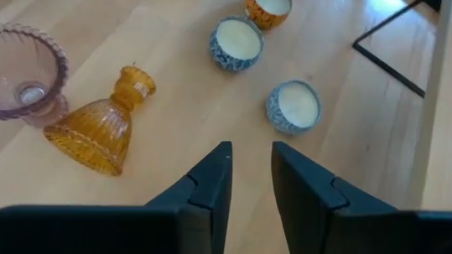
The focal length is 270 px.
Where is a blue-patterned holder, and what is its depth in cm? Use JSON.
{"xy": [235, 64], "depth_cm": 30.9}
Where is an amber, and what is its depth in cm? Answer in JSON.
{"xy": [90, 135], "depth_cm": 20.8}
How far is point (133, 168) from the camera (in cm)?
26.6
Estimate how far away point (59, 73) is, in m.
0.189
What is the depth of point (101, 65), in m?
0.286
